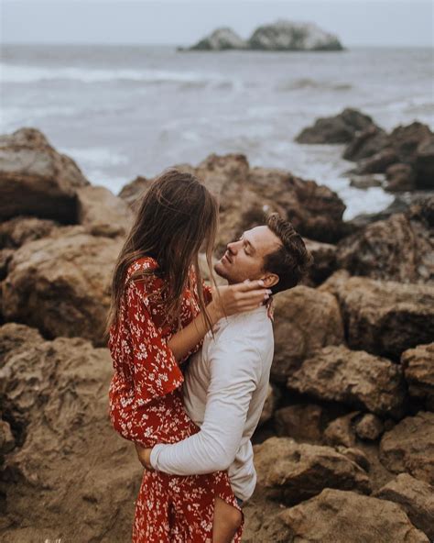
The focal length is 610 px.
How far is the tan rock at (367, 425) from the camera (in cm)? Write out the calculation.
Endpoints: (354, 427), (384, 427)
Actual size ≈ 19.5 cm
Size in the image = 384 − 354 = 30 px
Depth = focal length × actual size ÷ size in the image = 610 × 19.5 ÷ 30 = 396.5 cm
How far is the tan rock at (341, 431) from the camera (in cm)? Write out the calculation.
Endpoints: (323, 435), (355, 436)
Actual size ≈ 21.4 cm
Size in the image = √((355 − 323)² + (436 − 435)²) = 32 px
Depth = focal length × actual size ÷ size in the image = 610 × 21.4 ÷ 32 = 407.9 cm
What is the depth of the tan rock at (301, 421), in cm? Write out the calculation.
Endpoints: (274, 422), (321, 422)
Actual size ≈ 33.0 cm
Size in the image = 321 − 274 = 47 px
Depth = focal length × actual size ÷ size in the image = 610 × 33.0 ÷ 47 = 428.3 cm
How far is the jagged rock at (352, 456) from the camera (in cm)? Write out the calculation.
Endpoints: (337, 446), (370, 469)
Actual size ≈ 23.7 cm
Size in the image = √((370 − 337)² + (469 − 446)²) = 40 px
Depth = focal length × actual size ÷ size in the image = 610 × 23.7 ÷ 40 = 361.4 cm
